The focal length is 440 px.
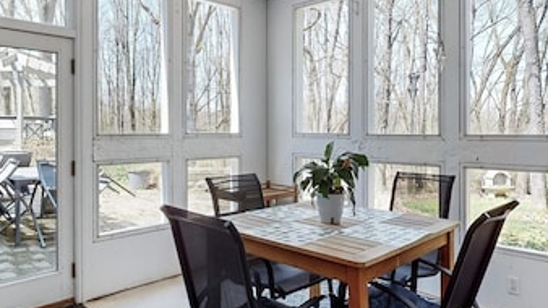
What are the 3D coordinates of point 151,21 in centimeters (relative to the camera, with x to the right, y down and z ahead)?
(-109, -118, 380)

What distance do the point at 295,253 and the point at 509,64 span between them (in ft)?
7.39

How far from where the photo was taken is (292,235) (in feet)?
7.45

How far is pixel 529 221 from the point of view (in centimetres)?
319

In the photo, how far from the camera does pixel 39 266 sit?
10.6 feet

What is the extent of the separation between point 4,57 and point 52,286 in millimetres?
1687

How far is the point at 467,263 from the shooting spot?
1865mm

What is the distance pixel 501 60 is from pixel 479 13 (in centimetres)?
41

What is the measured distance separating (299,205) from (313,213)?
26 cm

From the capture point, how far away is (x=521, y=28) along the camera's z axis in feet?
10.3

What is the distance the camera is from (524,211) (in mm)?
3208

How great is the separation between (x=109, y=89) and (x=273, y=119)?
6.10 ft

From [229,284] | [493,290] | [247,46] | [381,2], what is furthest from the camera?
[247,46]

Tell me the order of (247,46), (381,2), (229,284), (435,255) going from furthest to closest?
(247,46)
(381,2)
(435,255)
(229,284)

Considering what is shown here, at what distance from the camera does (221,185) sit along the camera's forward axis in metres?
3.14

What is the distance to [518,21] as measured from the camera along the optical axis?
317cm

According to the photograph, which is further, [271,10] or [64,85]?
[271,10]

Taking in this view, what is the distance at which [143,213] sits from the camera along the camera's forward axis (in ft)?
12.5

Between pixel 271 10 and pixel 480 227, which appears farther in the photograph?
pixel 271 10

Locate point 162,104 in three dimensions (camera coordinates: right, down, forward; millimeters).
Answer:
(-1007, -453, 3924)

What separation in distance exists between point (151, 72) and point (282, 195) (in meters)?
1.70

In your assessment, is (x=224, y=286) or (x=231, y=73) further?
(x=231, y=73)

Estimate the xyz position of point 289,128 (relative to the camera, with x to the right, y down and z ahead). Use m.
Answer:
(0.15, -0.28, 4.65)
